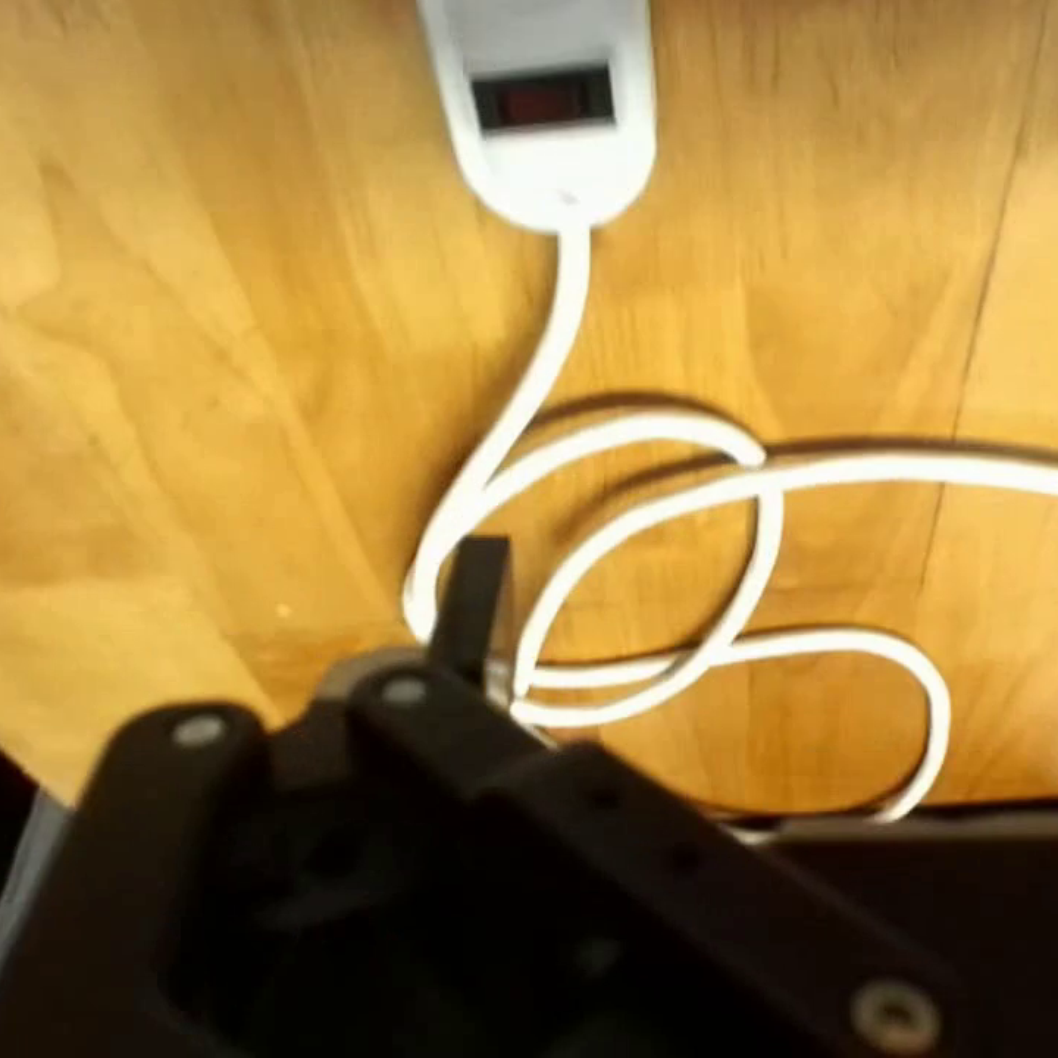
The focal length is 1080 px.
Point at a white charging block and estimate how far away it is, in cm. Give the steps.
Location: (545, 60)
Endpoints: (445, 116), (654, 116)
Apparent size = 654 - 445 = 209 px
Physical size ≈ 5.0 cm
Distance = focal length · physical size / apparent size = 1080 · 5.0 / 209 = 25.8 cm
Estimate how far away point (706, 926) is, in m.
0.074
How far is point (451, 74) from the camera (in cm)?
25.2
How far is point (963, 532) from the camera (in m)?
0.438
